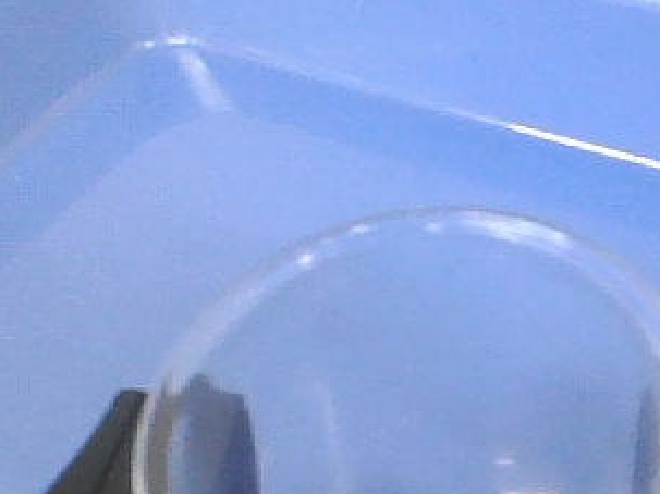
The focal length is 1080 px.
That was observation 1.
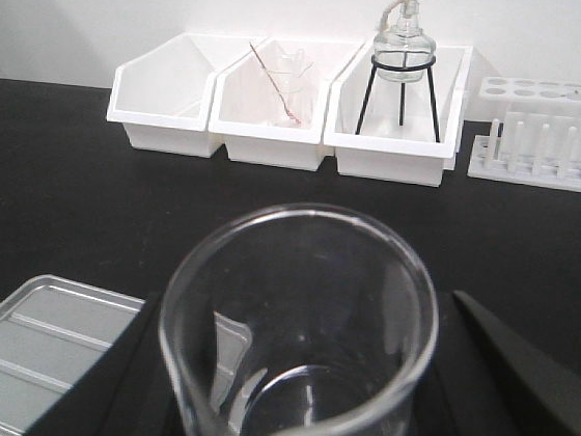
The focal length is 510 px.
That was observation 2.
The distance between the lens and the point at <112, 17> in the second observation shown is 89 centimeters.
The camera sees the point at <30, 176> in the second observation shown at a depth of 71 centimeters.
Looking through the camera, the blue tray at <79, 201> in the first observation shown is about 22 centimeters away.
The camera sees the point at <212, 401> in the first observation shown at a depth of 11 centimeters.
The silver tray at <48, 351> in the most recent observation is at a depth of 44 centimeters.
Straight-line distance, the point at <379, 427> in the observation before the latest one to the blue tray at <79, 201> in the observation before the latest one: 12 centimeters.
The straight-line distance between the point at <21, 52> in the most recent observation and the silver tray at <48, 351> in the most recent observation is 79 centimeters.
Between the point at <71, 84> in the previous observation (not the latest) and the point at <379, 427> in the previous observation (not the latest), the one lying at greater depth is the point at <71, 84> in the previous observation (not the latest).
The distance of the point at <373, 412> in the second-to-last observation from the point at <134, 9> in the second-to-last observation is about 14 centimeters.
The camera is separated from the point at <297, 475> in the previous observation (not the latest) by 12 centimeters.
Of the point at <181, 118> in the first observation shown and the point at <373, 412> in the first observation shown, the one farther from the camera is the point at <181, 118> in the first observation shown.
